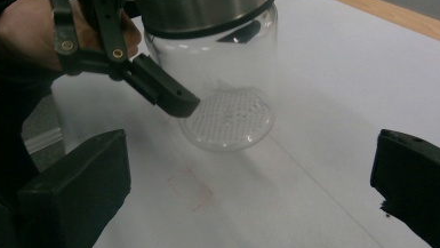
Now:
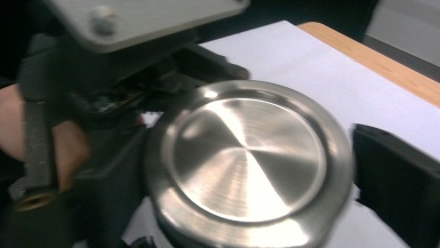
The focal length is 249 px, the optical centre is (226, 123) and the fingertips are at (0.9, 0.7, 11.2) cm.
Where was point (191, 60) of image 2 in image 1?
out of view
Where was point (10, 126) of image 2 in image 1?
[26, 24]
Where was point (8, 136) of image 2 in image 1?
[26, 33]
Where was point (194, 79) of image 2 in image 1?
out of view
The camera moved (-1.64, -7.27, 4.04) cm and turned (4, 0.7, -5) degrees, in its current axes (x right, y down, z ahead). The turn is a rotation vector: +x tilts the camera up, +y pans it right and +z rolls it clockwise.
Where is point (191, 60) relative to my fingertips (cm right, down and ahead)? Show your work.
Match in image 1: out of view, so can't triangulate
Depth: about 13.3 cm
Right of the camera = (x - centre x) * depth / focal length = (191 - 226) * 13.3 / 249 = -1.9 cm
Down from the camera = (y - centre y) * depth / focal length = (60 - 123) * 13.3 / 249 = -3.4 cm
Offset = (right, down, depth) - fingertips = (-1.9, -3.4, 13.3) - (0.9, 0.7, 11.2) = (-2.8, -4.1, 2.1) cm
Between the fingers? no
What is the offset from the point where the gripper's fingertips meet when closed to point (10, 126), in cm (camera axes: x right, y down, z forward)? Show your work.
Match in image 1: (26, 24)
Lens distortion: small
Corrected for the turn = (26, 24) rotated by (-4, -0.7, 5) degrees = (35, 26)
Disparity in y = 26 - 126 = -100 px
Pixels from centre = 26 - 123 = -97 px
Depth = (focal length * move down - pixels from centre * move ahead) / disparity = (249 * (-7.27) - (-97) * 4.04) / (-100) = (-1810.23 - (-391.88)) / (-100) = -1418.35 / (-100) = 14.2 cm
Right of the camera: about -12.5 cm
Down from the camera: about 0.2 cm
Offset = (right, down, depth) - fingertips = (-12.5, 0.2, 14.2) - (0.9, 0.7, 11.2) = (-13.4, -0.5, 3.0) cm
Between the fingers? no
